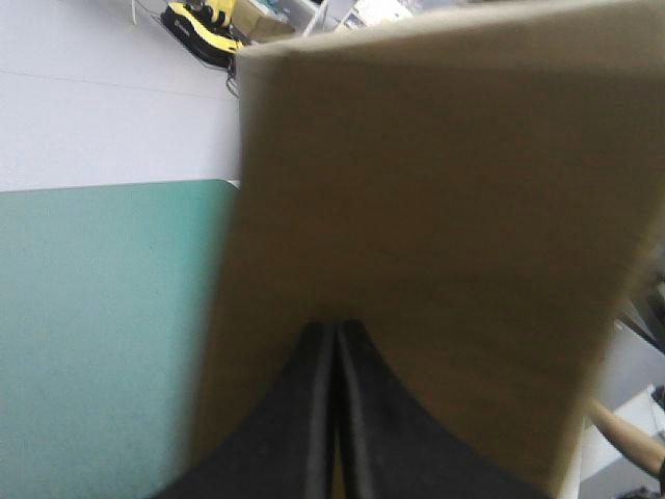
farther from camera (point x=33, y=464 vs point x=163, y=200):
point x=163, y=200
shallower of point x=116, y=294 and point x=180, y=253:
point x=116, y=294
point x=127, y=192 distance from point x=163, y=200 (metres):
0.058
